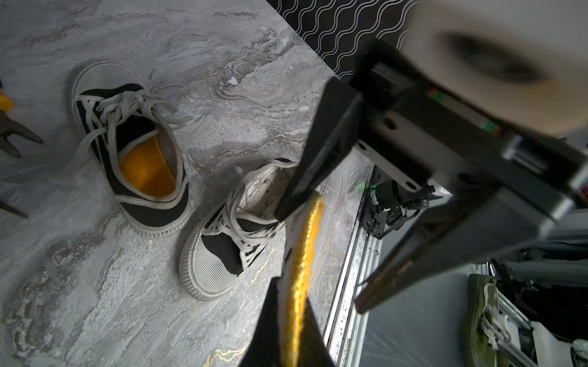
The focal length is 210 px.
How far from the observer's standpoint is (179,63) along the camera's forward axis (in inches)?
14.96

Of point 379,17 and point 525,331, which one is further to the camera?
point 525,331

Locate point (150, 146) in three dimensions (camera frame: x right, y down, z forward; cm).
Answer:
(-18.9, -3.5, 28.1)

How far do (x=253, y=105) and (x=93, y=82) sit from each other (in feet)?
0.806

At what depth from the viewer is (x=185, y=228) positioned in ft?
1.005

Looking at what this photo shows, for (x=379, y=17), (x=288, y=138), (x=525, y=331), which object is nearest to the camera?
(x=288, y=138)

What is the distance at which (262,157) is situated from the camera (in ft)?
1.336

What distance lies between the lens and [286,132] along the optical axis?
456 millimetres

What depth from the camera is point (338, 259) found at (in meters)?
0.424

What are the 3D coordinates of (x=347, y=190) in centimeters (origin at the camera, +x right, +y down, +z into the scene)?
(14.0, 3.8, 49.4)

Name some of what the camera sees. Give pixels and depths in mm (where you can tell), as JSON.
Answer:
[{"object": "insole", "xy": [302, 248]}, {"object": "empty shoe", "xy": [235, 228], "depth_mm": 262}]

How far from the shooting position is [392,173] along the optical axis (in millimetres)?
149

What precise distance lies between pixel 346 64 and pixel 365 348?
665 mm

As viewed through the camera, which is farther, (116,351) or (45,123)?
(45,123)

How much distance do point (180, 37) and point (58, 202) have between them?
1.068ft

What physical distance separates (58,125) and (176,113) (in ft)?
0.471

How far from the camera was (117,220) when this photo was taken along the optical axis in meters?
0.271

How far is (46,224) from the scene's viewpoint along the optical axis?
0.239m
